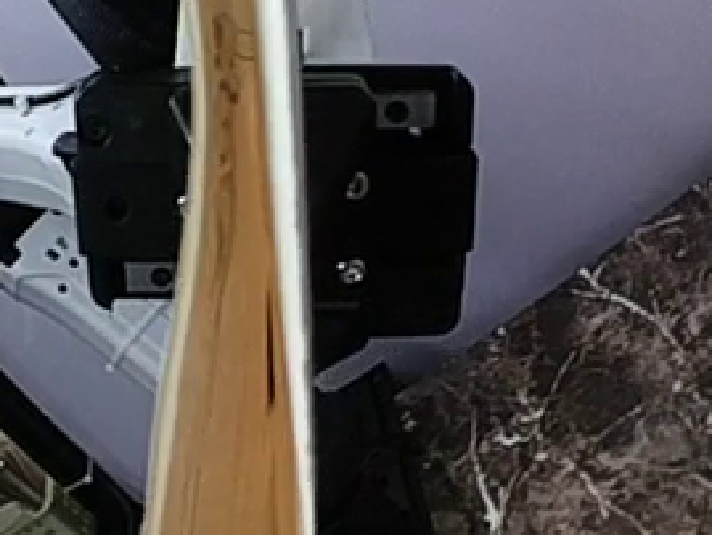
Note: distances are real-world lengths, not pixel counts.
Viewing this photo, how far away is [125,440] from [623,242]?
0.481 meters

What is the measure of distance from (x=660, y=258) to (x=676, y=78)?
16.5 cm

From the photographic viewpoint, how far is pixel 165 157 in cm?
20.6

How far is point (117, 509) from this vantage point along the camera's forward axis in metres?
0.837

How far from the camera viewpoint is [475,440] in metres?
0.671

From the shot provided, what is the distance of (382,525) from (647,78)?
1.391 ft

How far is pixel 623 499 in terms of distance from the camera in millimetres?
542

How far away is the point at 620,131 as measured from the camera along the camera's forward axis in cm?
75.3

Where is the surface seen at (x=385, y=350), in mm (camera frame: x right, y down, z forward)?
(26, 75, 813)

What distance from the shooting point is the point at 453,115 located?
20.9cm

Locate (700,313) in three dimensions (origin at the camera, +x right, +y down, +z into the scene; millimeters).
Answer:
(247, 37, 622)

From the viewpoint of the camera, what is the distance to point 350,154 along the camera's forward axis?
0.209m

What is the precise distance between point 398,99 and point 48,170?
0.812 ft

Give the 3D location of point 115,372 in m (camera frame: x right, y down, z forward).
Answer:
(-0.214, 0.096, 0.791)

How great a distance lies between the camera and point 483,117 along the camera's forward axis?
2.400 ft

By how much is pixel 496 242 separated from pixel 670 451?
11.07 inches

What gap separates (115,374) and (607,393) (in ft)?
1.399

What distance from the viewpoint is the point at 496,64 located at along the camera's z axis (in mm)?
713
